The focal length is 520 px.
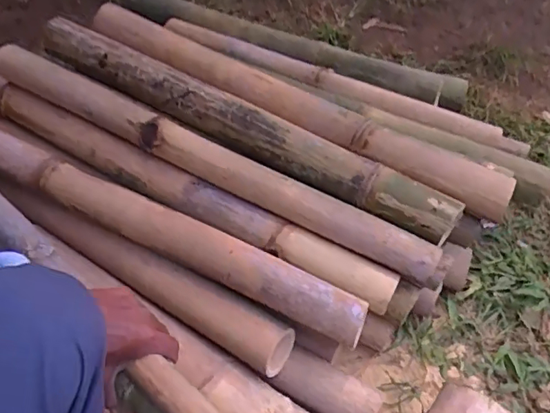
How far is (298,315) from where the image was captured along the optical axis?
2.059 ft

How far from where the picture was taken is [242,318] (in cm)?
63.5

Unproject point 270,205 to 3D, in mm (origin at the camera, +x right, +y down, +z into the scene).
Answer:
(-5, -1, 680)

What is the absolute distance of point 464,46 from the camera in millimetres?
1141

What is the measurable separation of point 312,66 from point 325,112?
0.897ft

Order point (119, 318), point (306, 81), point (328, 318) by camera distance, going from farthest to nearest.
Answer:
point (306, 81)
point (328, 318)
point (119, 318)

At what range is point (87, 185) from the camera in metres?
0.710

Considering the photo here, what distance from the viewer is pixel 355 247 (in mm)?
644

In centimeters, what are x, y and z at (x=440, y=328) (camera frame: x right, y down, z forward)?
(24.6, 18.1, 76.4)

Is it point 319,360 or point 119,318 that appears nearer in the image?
point 119,318

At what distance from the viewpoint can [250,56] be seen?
3.373 ft

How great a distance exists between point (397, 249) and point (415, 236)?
0.028m

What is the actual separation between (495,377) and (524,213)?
12.35 inches

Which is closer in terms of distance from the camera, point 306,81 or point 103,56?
point 103,56

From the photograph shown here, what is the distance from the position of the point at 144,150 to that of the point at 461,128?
535 millimetres

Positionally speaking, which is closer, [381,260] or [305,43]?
[381,260]

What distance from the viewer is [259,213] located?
0.687 metres

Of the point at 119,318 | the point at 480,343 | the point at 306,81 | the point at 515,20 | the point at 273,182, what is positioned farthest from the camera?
the point at 515,20

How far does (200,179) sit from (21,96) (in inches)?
13.20

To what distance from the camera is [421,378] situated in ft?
2.349

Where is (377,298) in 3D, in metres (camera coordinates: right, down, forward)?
(0.122, 0.110, 0.617)

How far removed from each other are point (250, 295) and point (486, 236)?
0.455 m

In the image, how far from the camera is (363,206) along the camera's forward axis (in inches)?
26.25
